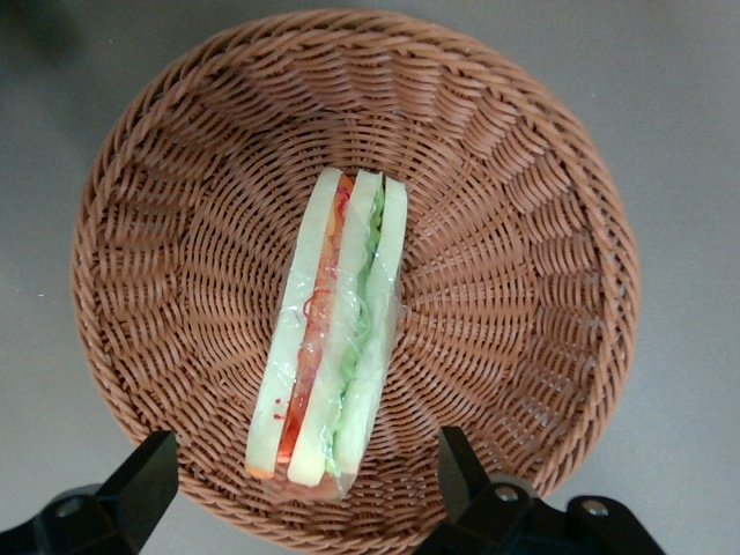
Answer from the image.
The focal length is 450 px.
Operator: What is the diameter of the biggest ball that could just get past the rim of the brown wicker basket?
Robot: 274 millimeters
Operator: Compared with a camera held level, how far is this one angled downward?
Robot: 75°
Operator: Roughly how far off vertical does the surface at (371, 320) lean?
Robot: 37°
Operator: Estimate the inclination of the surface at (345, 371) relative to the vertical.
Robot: 58°
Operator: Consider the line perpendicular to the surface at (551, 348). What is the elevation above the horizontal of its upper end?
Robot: 25°
